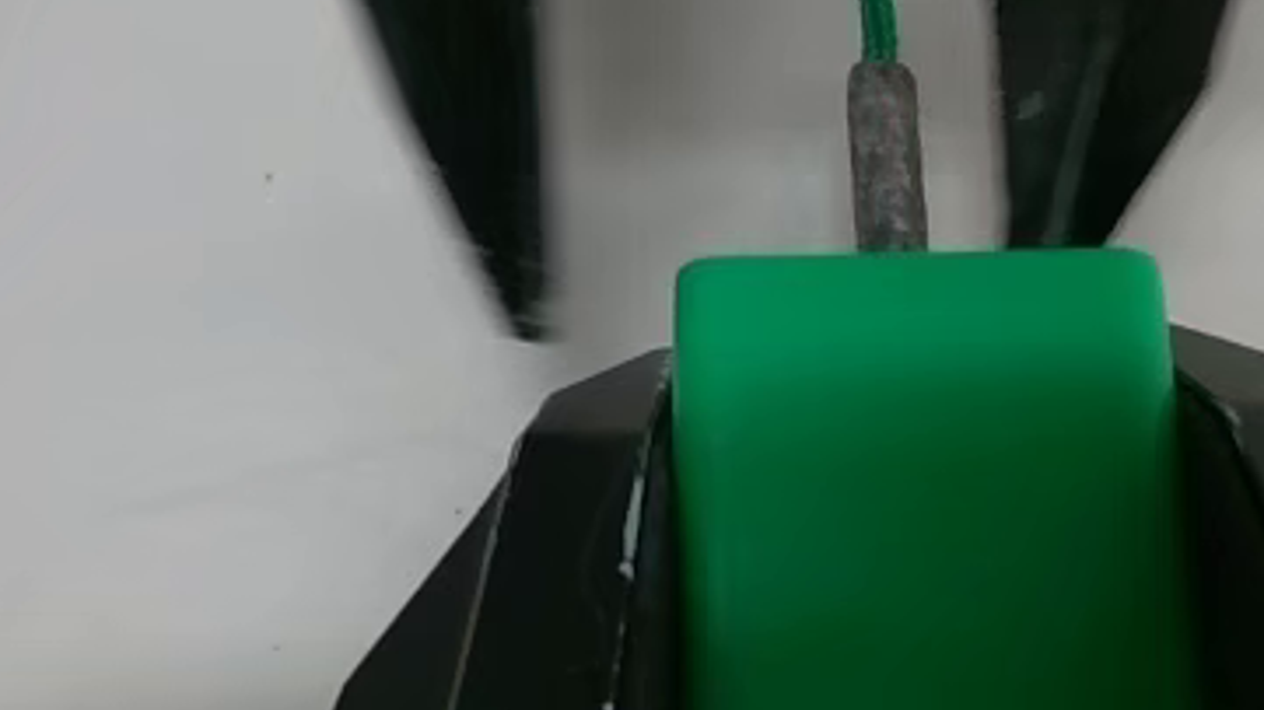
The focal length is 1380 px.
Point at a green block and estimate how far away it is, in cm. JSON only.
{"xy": [922, 435], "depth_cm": 7.7}
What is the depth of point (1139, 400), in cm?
7.7
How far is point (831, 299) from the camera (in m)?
0.080
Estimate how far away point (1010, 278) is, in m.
0.080
